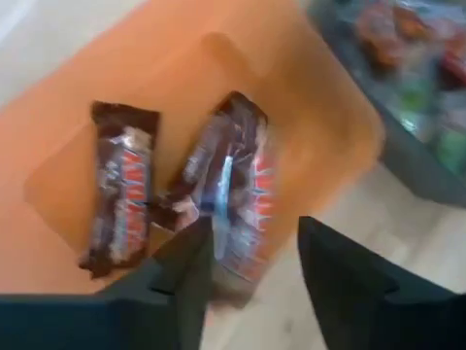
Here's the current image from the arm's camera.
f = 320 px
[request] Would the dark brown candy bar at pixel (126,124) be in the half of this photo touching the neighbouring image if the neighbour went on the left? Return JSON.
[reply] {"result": "yes"}
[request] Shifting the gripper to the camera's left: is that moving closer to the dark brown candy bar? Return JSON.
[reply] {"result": "yes"}
